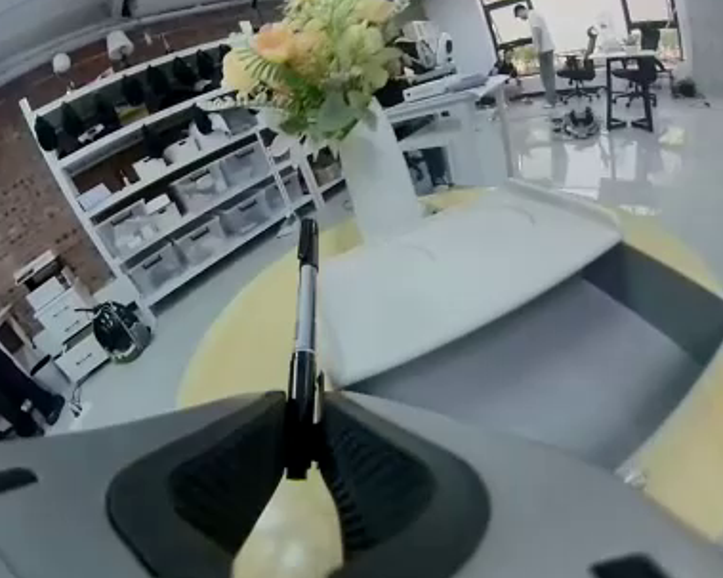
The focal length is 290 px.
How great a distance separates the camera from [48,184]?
1.502 metres

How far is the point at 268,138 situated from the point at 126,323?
203.7cm

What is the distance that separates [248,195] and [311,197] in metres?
0.688

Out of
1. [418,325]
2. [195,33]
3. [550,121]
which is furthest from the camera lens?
[550,121]

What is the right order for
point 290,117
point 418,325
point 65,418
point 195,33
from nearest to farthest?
point 418,325, point 290,117, point 65,418, point 195,33

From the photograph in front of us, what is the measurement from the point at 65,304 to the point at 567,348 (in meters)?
2.753

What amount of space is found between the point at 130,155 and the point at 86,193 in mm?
556

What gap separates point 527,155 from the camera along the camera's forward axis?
7.809 feet

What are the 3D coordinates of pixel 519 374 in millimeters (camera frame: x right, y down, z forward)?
(117, 64, 205)

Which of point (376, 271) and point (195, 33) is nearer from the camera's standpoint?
point (376, 271)

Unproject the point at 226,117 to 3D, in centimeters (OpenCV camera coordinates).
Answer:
(-111.0, -145.5, 199.4)

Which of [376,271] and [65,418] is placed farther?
[65,418]

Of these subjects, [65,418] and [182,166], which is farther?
[182,166]

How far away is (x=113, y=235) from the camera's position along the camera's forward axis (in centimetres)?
161.5

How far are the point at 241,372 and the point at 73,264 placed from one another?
2.905 metres

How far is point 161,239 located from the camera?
6.521 ft

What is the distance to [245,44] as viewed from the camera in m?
0.164

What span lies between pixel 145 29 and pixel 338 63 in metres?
3.380

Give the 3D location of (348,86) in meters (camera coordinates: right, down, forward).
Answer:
(-0.006, -0.170, 0.209)

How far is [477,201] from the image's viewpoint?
29.1 centimetres

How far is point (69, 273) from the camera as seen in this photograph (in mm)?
1630

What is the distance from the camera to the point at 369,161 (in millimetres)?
269

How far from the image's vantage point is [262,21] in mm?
2376
